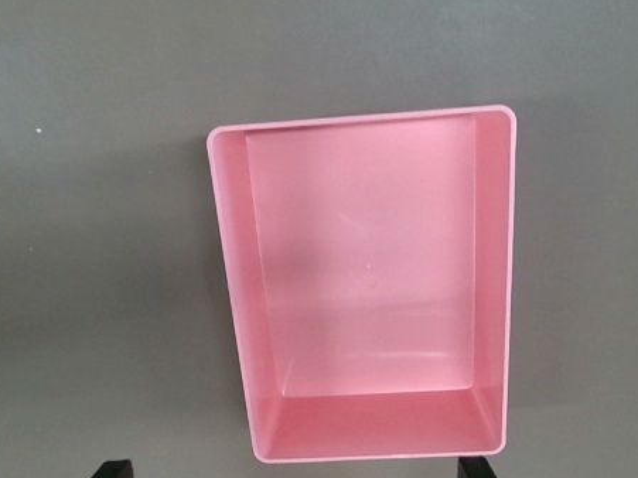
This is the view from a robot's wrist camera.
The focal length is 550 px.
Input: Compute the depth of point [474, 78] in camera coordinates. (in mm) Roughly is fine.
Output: 503
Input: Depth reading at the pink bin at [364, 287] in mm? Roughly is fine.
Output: 570
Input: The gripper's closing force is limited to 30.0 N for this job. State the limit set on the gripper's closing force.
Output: 30.0 N
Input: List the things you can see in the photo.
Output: An empty pink bin sits on a grey surface, with two dark gripper tips at the bottom edge.
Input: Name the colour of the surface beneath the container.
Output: Grey
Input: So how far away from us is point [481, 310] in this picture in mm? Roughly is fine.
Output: 544
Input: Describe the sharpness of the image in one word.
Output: Soft
